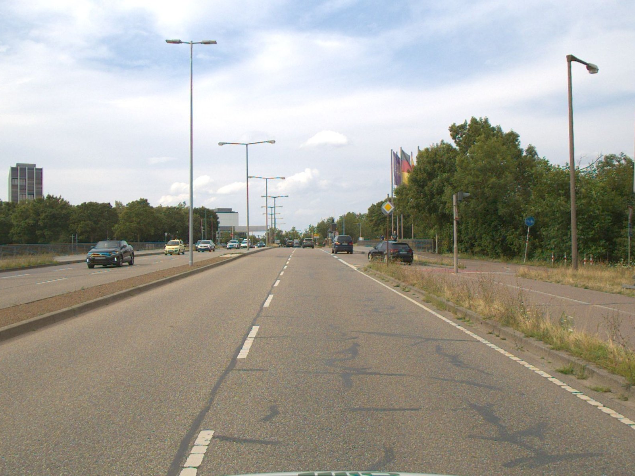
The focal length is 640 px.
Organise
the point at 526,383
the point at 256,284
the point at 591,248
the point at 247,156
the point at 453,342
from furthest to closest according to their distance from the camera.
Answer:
the point at 247,156 → the point at 591,248 → the point at 256,284 → the point at 453,342 → the point at 526,383

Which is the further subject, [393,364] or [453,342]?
[453,342]

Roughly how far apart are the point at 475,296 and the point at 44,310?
8.96 meters

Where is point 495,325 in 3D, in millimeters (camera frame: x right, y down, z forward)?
(2949, 1377, 10647)

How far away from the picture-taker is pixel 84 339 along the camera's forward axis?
9676mm

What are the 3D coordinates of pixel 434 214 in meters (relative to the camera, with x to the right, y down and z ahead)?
(9.02, -1.69, 49.38)

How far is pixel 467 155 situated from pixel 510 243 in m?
6.57

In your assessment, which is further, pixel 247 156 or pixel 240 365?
pixel 247 156

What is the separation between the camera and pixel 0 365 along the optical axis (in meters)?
7.69

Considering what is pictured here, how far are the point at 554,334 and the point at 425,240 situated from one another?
1824 inches

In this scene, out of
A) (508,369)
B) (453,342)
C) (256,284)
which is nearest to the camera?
(508,369)

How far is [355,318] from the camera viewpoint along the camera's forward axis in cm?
1232

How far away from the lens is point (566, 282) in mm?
18255

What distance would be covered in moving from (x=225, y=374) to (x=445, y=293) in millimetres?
8959

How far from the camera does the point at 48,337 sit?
32.3 ft

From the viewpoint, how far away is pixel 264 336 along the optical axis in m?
9.93

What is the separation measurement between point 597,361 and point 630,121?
373 inches

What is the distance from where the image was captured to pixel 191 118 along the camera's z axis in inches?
1185

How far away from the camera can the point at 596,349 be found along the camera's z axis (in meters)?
7.99

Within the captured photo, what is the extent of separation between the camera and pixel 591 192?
121 ft

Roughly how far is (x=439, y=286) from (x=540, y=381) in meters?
9.29

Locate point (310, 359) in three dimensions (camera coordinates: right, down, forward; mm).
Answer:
(-91, 1482, 8204)
